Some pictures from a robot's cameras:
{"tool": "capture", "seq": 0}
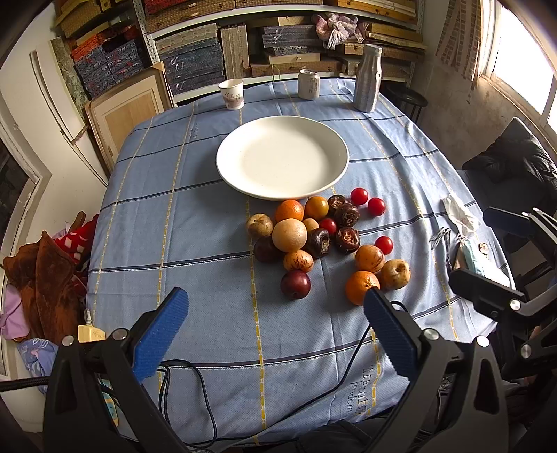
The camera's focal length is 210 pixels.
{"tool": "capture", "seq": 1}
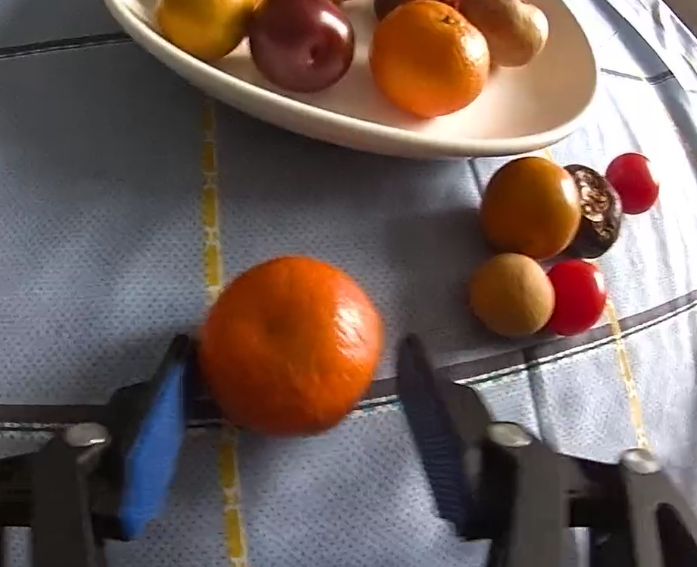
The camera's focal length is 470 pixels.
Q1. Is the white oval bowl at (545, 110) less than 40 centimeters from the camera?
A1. Yes

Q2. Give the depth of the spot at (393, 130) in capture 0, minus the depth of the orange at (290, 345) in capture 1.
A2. 37.3 centimeters

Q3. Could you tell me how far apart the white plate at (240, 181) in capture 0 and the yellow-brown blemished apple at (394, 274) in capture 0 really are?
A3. 30.1 centimeters

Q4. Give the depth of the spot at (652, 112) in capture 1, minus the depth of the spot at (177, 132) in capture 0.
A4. -25.9 centimeters

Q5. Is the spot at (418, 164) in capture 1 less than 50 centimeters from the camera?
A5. Yes

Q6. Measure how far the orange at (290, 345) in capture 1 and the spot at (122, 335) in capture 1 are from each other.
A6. 6.0 centimeters

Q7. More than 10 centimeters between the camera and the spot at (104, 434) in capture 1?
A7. No

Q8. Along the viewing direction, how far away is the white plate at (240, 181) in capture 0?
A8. 38.2 centimeters

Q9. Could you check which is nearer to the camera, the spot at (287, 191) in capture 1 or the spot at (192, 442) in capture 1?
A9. The spot at (192, 442) in capture 1

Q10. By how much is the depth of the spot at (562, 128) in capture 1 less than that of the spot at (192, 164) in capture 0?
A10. 28.5 centimeters

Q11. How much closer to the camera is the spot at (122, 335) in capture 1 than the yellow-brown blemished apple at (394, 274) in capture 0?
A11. 13.2 centimeters

